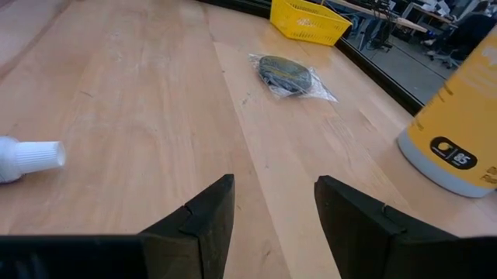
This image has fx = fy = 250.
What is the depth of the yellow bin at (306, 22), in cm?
53.9
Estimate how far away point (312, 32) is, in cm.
52.2
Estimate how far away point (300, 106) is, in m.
0.312
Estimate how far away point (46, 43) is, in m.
0.249
